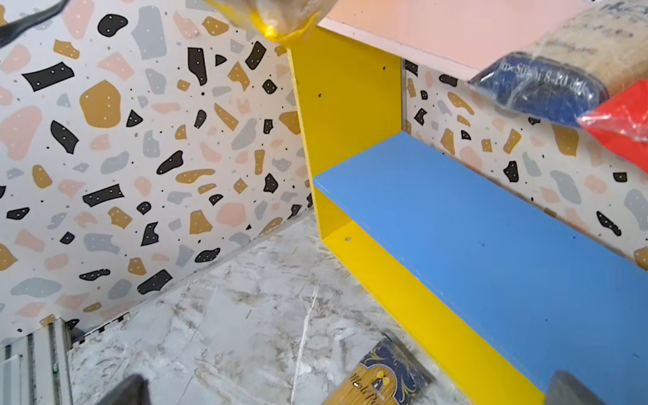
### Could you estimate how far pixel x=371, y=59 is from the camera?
62 cm

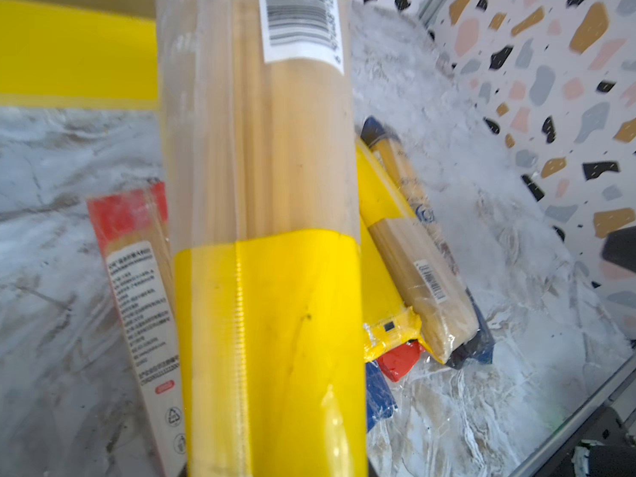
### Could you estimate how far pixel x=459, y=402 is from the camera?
30 cm

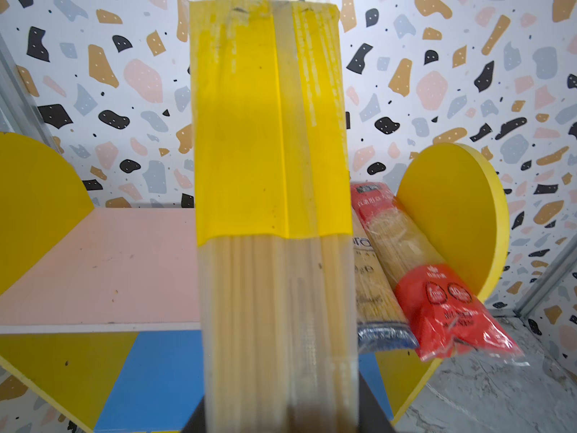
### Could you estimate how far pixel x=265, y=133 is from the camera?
7 cm

